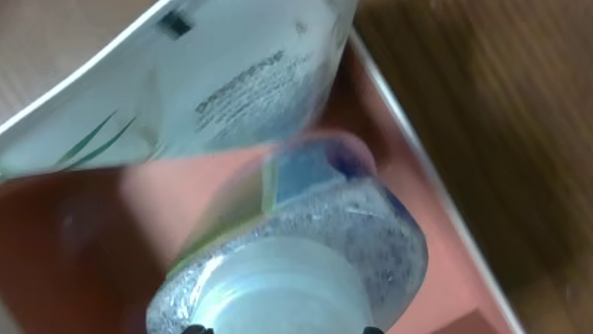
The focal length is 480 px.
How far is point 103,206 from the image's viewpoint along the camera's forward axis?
0.28 meters

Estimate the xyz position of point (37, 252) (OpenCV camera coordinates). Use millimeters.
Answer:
(-135, 45, 241)

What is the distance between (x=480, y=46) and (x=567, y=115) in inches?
2.40

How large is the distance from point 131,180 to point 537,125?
0.23 metres

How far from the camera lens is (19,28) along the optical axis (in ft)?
0.89

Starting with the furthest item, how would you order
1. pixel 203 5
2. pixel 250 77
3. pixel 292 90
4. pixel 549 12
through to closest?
pixel 549 12 > pixel 292 90 > pixel 250 77 > pixel 203 5

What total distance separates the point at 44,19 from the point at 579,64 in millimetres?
297

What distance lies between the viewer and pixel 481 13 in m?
0.26

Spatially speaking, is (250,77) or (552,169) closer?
(250,77)

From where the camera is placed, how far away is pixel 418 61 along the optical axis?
0.873 feet

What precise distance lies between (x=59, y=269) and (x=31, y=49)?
12.8 cm

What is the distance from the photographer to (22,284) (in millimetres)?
218

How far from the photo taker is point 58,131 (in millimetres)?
74

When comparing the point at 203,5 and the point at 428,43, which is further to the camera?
the point at 428,43

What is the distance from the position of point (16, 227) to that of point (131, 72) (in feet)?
0.68

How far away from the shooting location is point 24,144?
0.237 ft

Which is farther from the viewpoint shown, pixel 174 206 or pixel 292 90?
pixel 174 206

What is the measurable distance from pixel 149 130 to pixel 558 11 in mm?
250

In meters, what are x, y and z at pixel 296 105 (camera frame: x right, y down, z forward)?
(0.000, -0.017, 0.132)

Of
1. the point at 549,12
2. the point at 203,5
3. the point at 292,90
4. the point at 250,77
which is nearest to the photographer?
the point at 203,5

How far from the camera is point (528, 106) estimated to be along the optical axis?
0.874 ft

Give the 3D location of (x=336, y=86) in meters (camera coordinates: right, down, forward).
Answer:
(0.021, -0.044, 0.266)

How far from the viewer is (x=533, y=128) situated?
267 mm
